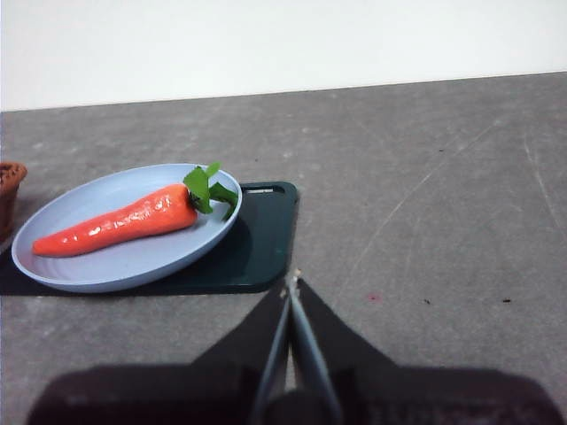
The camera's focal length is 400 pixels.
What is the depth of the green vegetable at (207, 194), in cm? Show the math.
True size ~ 3.0 cm
Endpoints: (192, 203), (223, 186)
Apparent size = sqrt((223 - 192)**2 + (203 - 186)**2) = 35 px
Distance = focal length * true size / apparent size = 400 * 3.0 / 35 = 34.3 cm
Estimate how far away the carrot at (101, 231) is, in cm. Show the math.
True size ~ 13.6 cm
Endpoints: (34, 254), (189, 202)
Apparent size = sqrt((189 - 34)**2 + (254 - 202)**2) = 163 px
Distance = focal length * true size / apparent size = 400 * 13.6 / 163 = 33.4 cm
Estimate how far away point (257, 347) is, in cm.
8.6
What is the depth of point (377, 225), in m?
0.357
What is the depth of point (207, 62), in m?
0.712
